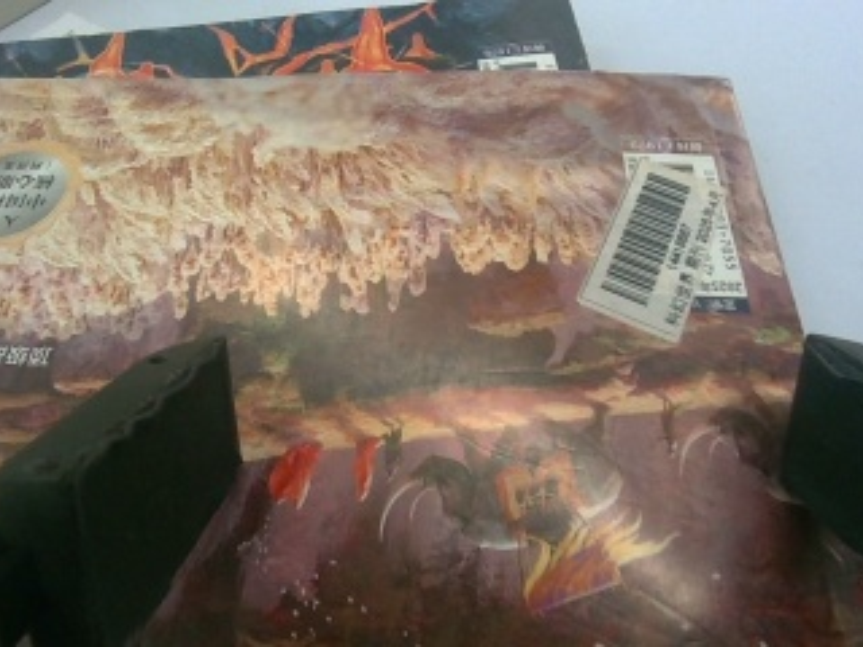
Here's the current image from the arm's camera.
[request] The cover at (508, 489) remains still. In the picture, must the barcode sticker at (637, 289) travel down or up to get to it? Answer in JSON.
[reply] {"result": "down"}
[request] Is the barcode sticker narrow enough for the fingers, given they open to 0.05 m? Answer in JSON.
[reply] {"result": true}
